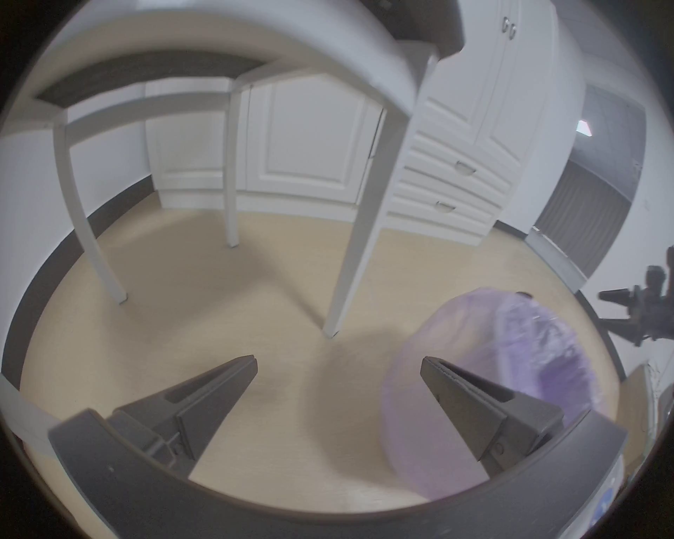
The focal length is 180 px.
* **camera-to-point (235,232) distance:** 454 millimeters
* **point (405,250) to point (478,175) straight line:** 482 millimeters
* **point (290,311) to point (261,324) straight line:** 66 millimeters
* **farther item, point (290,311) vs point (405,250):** point (405,250)
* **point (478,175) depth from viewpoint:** 593 millimeters
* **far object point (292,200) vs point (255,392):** point (292,200)
